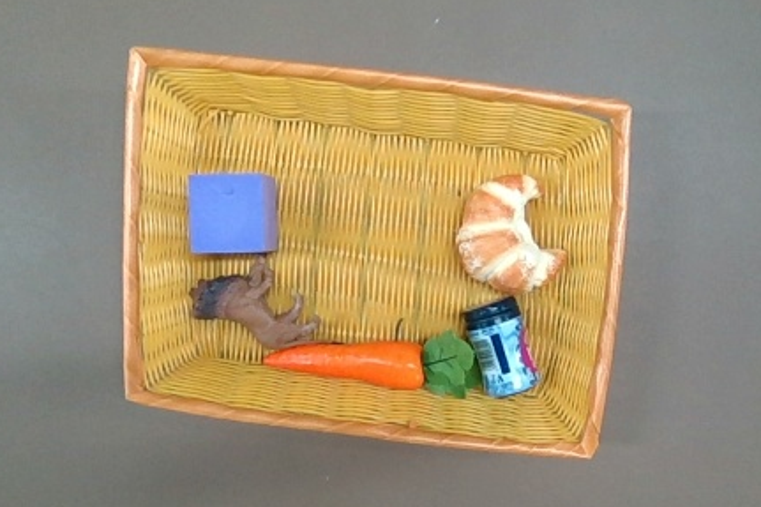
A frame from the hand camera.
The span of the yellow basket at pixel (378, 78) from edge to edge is 39.8 centimeters.
